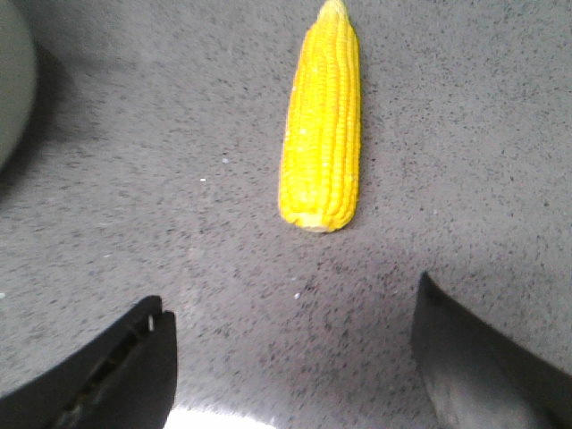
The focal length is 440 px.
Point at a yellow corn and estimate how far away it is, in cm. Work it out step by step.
Pixel: (320, 152)
Opposite edges: (287, 114), (359, 117)
Span in pixels = sqrt((359 - 287)**2 + (117 - 114)**2) = 72 px
True span ~ 4.8 cm
Depth = focal length * true span / span in pixels = 440 * 4.8 / 72 = 29.3 cm
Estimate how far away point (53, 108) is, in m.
0.346
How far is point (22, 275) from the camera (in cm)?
29.9
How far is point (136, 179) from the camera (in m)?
0.323
